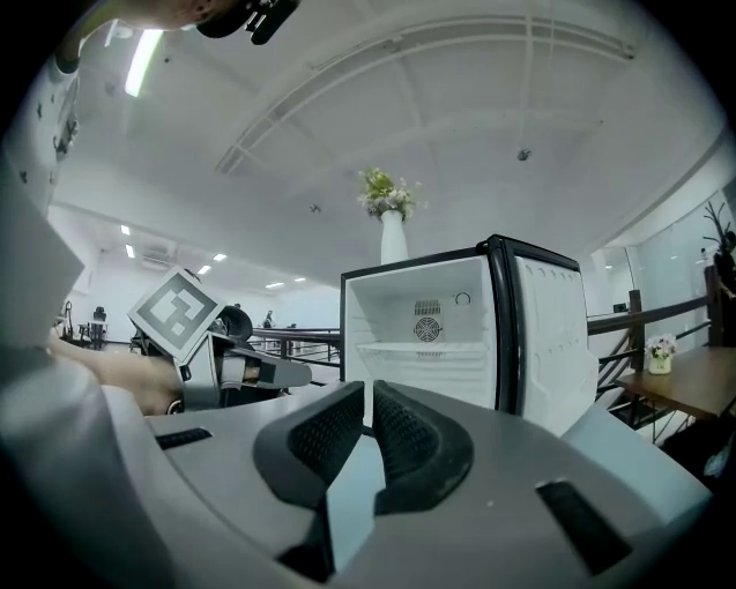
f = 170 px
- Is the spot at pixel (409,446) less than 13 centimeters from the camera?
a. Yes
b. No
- a. Yes
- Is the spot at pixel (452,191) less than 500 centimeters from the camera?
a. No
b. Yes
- b. Yes
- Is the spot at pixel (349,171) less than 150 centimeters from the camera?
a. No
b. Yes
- a. No
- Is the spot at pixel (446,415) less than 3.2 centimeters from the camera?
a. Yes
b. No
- b. No
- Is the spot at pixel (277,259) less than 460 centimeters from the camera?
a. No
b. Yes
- b. Yes
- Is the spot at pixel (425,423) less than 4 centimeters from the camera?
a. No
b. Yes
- a. No
